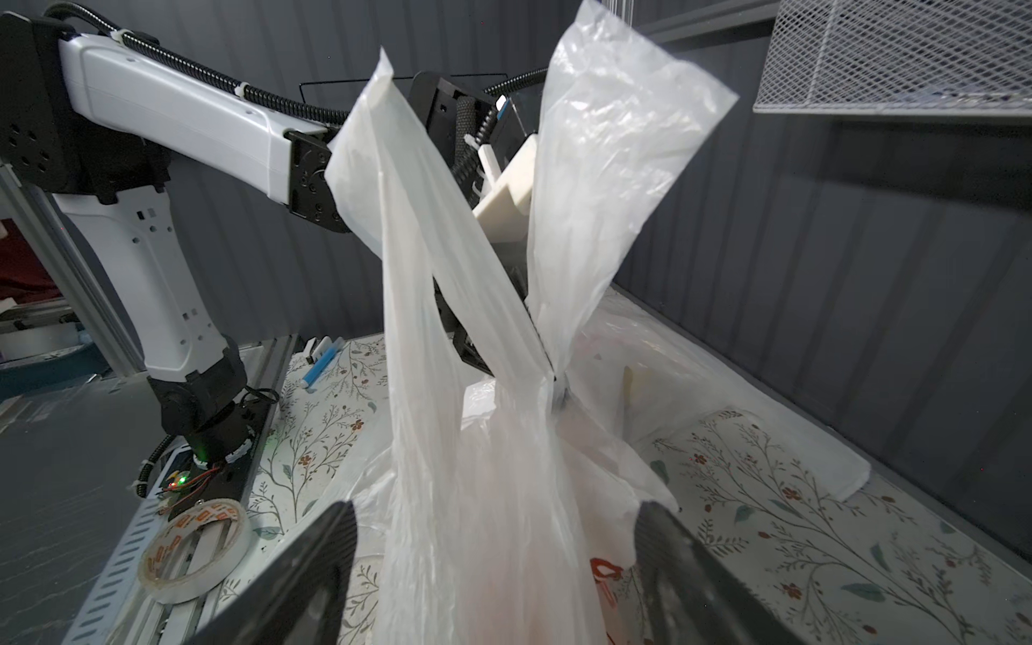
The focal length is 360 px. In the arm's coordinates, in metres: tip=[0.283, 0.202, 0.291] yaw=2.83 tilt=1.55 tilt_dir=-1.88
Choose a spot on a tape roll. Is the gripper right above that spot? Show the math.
Tape roll: pixel (177, 589)
Where the gripper would land: below the image
Error right in the image ≈ -0.324 m
Error up in the image ≈ 0.128 m
Image right, in the arm's axes = (cos(yaw), sin(yaw)) = (cos(2.83), sin(2.83)) = (-0.952, 0.307)
Image up, in the arm's axes = (-sin(yaw), cos(yaw)) = (-0.307, -0.952)
Move = error right * image right + error up * image up = -0.324 * (-0.952, 0.307) + 0.128 * (-0.307, -0.952) = (0.269, -0.221) m
New position = tip + move = (0.283, 0.202) + (0.269, -0.221) = (0.552, -0.019) m
Distance to move = sqrt(0.269^2 + (-0.221)^2) = 0.348 m
Lined up (within 0.02 m)? 0.348 >= 0.02, so no
